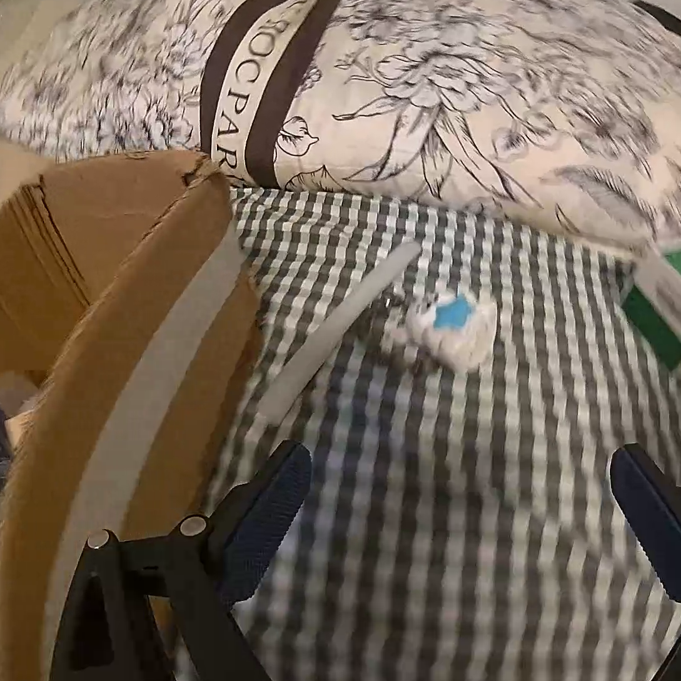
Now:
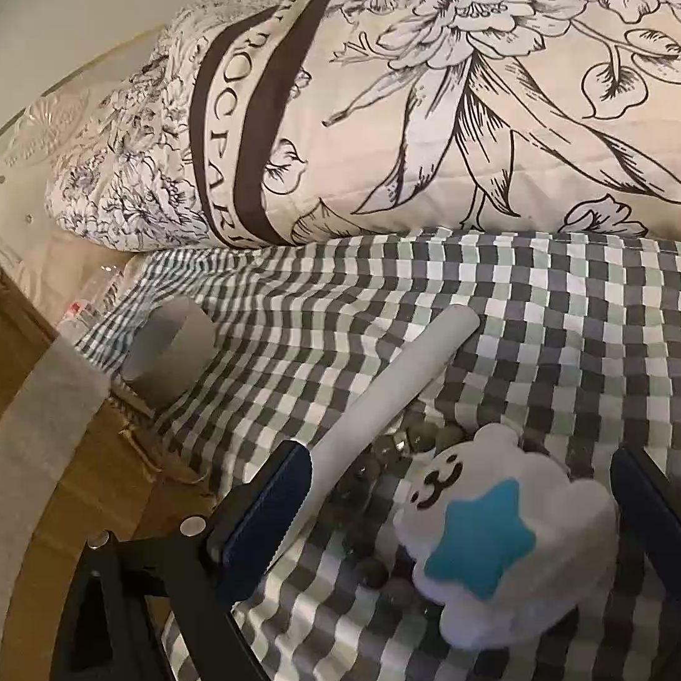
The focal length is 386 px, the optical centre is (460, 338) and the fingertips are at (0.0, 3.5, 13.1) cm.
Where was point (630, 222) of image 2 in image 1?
[499, 211]
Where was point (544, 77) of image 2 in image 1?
[474, 129]
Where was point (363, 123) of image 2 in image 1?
[364, 126]
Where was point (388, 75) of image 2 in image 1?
[383, 99]
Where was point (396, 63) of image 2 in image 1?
[389, 90]
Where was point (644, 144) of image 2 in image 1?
[517, 176]
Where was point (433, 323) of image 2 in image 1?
[396, 249]
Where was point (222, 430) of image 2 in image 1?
[259, 299]
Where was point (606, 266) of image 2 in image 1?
[484, 233]
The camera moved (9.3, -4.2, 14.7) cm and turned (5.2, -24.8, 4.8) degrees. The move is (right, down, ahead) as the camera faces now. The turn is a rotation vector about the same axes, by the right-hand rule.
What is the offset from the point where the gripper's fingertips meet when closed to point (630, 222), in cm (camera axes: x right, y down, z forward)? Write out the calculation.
In image 1: (499, 211)
Lens distortion: too large to triangulate
Depth by eye ≈ 16.9 cm
Right of the camera ≈ 8.3 cm
Down from the camera ≈ -5.7 cm
From the fingertips = (right, down, depth) − fingertips = (8.3, -5.7, 16.9) − (0.0, 3.5, 13.1) = (8.3, -9.2, 3.8) cm
Would the fingertips close on that exact spot? no
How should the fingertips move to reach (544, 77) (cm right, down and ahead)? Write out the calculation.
In image 1: (474, 129)
Lens distortion: too large to triangulate
Depth by eye ≈ 15.5 cm
Right of the camera ≈ 4.2 cm
Down from the camera ≈ -12.9 cm
From the fingertips = (right, down, depth) − fingertips = (4.2, -12.9, 15.5) − (0.0, 3.5, 13.1) = (4.2, -16.4, 2.4) cm
Would the fingertips close on that exact spot? no
